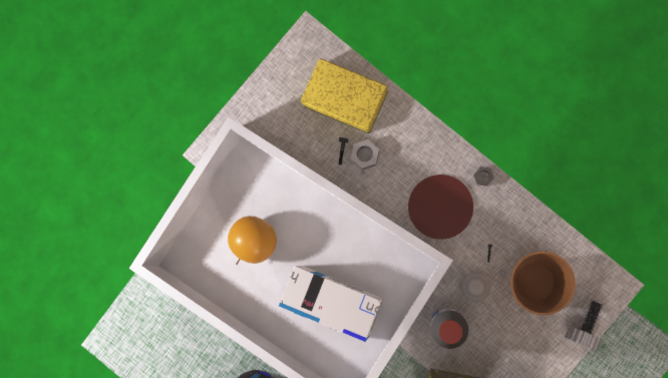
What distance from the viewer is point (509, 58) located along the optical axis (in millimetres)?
1956

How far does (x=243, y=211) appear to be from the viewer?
1.12 m

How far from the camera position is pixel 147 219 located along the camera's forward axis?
2027mm

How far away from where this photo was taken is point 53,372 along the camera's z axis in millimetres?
2012

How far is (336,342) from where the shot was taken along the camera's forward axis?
1086mm

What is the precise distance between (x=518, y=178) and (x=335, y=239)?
3.122ft

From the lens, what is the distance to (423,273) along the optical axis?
1082 millimetres

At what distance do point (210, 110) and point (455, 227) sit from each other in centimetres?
112.2

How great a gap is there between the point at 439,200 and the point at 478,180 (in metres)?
0.06

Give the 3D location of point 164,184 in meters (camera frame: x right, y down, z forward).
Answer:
(-0.464, -0.011, 2.031)

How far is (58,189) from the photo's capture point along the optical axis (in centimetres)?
206.7

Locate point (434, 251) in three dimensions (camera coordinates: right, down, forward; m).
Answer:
(0.139, 0.086, 1.012)

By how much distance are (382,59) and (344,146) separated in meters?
0.94

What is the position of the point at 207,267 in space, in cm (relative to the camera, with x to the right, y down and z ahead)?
(-19.3, 11.9, 112.2)

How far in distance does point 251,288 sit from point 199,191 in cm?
16.5

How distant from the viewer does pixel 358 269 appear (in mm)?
1094

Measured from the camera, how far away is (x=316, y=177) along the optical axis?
41.06 inches
